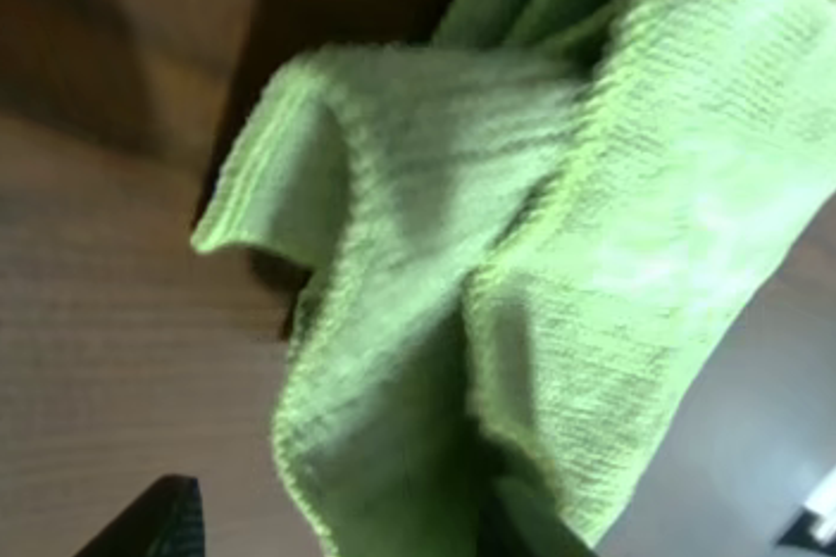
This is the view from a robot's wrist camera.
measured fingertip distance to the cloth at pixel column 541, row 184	6.0 centimeters
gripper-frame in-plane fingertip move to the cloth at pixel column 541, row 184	right by 3.4 centimeters and up by 2.7 centimeters
